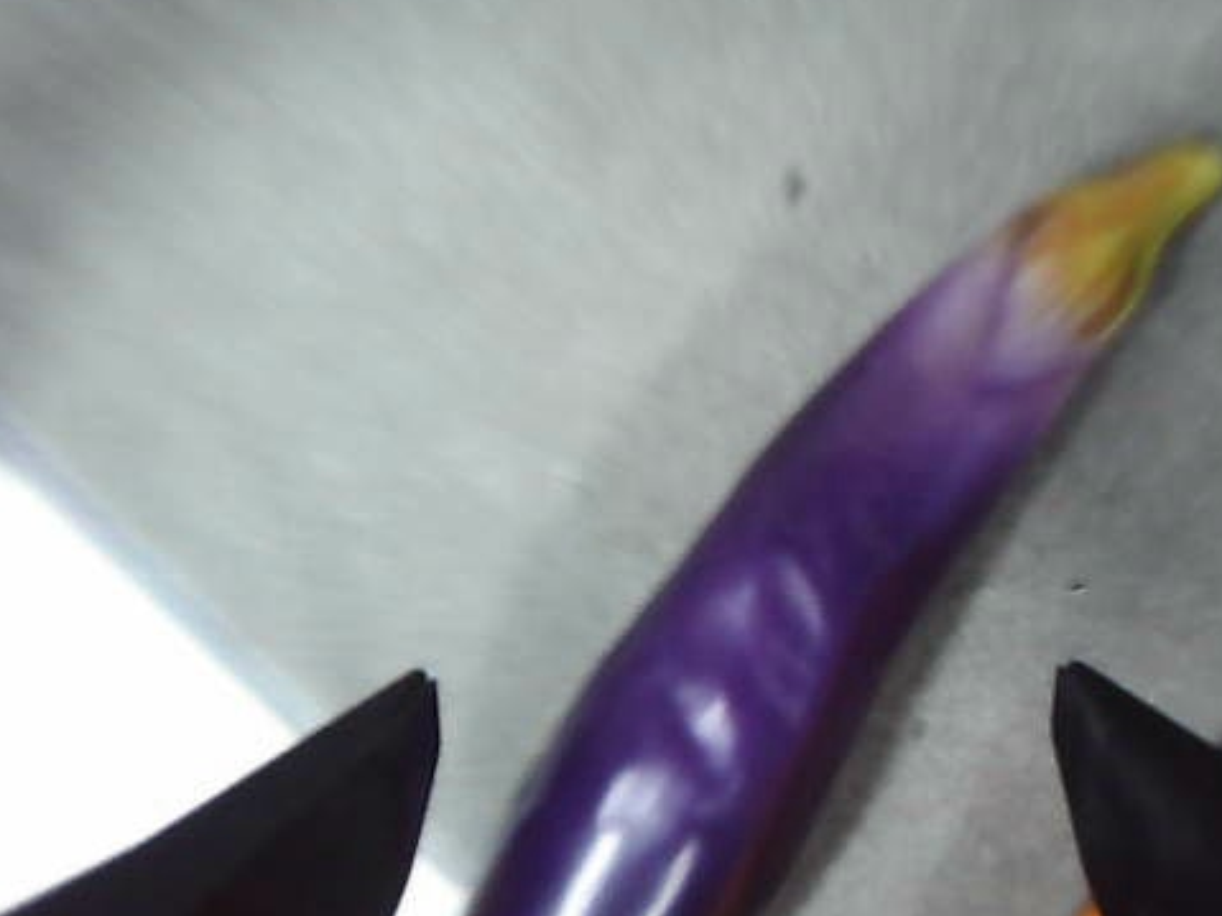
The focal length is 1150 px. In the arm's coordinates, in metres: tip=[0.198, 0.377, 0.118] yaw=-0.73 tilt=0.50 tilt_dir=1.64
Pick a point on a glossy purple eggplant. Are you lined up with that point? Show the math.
Glossy purple eggplant: at (659, 825)
Where the gripper would land: (899, 602)
Gap right in the picture ≈ -0.032 m
Gap up in the picture ≈ -0.034 m
Picture right, in the arm's axes = (cos(yaw), sin(yaw)) = (cos(-0.73), sin(-0.73)) = (0.745, -0.667)
Picture up, in the arm's axes = (-sin(yaw), cos(yaw)) = (0.667, 0.745)
Move = gap right × picture right + gap up × picture up = -0.032 × (0.745, -0.667) + (-0.034) × (0.667, 0.745) = (-0.047, -0.004) m
New position = tip + move = (0.198, 0.377) + (-0.047, -0.004) = (0.151, 0.373) m
Length of the move = √((-0.047)² + (-0.004)²) = 0.047 m
Lined up (within 0.02 m)? 0.047 ≥ 0.02, so no
